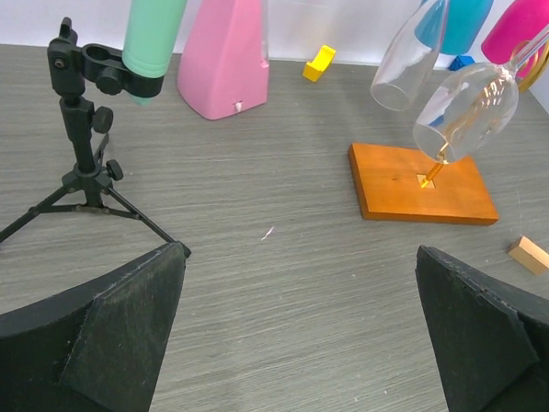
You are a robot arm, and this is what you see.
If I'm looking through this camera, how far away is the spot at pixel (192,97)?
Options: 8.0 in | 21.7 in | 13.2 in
21.7 in
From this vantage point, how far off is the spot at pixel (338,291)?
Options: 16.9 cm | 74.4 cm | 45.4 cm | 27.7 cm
45.4 cm
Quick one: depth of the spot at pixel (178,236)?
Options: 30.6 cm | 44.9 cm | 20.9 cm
44.9 cm
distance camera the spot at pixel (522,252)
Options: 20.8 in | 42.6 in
20.8 in
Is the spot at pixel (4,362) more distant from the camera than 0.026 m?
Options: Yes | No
Yes
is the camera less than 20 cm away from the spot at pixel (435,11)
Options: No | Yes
No
